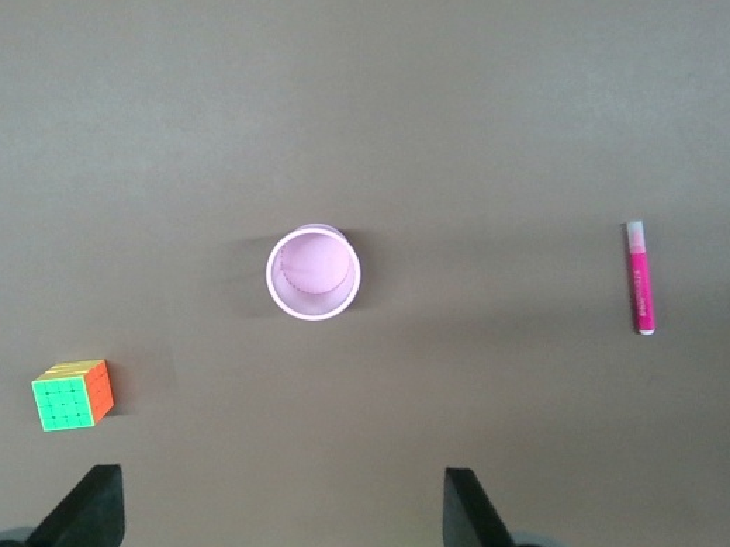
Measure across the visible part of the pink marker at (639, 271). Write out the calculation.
Actual size ≈ 13.0 cm
Edge pixels: (635, 221), (646, 334)
Size in the image = √((646 − 635)² + (334 − 221)²) = 114 px
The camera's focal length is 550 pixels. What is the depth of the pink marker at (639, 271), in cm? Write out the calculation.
Depth = focal length × actual size ÷ size in the image = 550 × 13.0 ÷ 114 = 62.7 cm
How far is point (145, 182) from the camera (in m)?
0.605
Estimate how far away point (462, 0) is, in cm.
55.7
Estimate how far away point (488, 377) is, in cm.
64.5
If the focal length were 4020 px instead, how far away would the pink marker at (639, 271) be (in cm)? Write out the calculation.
Depth = focal length × actual size ÷ size in the image = 4020 × 13.0 ÷ 114 = 458.4 cm
